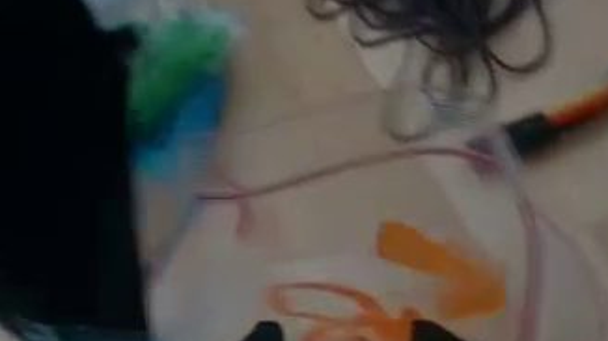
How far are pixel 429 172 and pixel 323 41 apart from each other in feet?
0.406

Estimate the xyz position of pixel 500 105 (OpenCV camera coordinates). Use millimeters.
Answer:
(99, -32, 309)

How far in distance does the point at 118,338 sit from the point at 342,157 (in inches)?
9.29

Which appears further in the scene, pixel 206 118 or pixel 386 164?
pixel 206 118

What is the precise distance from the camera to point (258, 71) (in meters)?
0.410

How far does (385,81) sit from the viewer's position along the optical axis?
354 millimetres

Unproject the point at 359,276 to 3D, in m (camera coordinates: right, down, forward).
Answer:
(0.028, 0.055, 0.308)

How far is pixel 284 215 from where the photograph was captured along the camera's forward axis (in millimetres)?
349

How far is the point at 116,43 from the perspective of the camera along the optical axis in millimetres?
121

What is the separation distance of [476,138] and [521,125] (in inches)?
1.10

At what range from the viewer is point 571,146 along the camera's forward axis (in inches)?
11.11

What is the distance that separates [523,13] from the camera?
32.5 centimetres

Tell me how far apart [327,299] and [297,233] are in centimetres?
4.5

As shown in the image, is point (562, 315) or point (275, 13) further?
point (275, 13)

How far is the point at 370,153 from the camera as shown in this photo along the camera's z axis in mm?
337

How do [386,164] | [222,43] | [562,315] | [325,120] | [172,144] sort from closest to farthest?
[562,315] < [386,164] < [325,120] < [172,144] < [222,43]

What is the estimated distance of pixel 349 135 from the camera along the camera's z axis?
0.350 metres

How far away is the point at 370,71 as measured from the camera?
1.188 ft

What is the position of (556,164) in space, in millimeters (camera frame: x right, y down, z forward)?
(117, -2, 282)

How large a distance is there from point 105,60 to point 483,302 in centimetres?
20.9

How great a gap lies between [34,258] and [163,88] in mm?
296

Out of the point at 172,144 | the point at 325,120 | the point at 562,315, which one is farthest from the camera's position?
the point at 172,144
